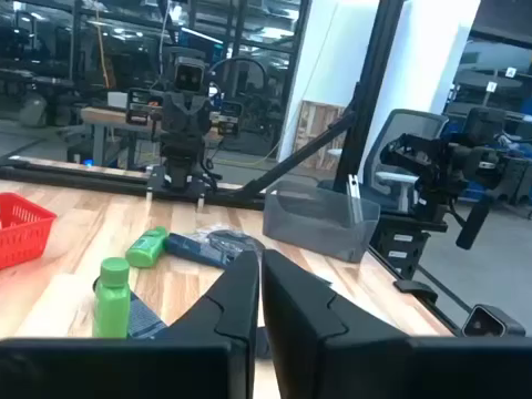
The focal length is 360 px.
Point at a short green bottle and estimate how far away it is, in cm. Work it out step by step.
Position in the image: (112, 293)
Endpoints: (96, 296), (130, 299)
Apparent size = √((130 - 96)² + (299 - 296)²) = 34 px
Physical size ≈ 2.8 cm
Distance = focal length × physical size / apparent size = 360 × 2.8 / 34 = 29.6 cm
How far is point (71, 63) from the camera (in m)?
3.461
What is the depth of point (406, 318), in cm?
47.3
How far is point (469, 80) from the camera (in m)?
3.870
